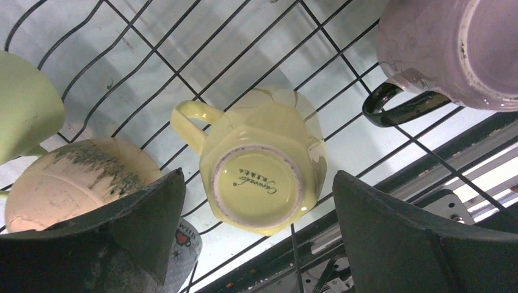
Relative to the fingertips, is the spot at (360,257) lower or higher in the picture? lower
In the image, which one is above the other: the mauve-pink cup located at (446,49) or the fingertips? the mauve-pink cup located at (446,49)
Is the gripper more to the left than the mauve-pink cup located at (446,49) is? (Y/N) Y
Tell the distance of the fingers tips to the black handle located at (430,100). 10.7 centimetres
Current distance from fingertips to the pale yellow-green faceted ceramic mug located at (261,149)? 3.1 centimetres
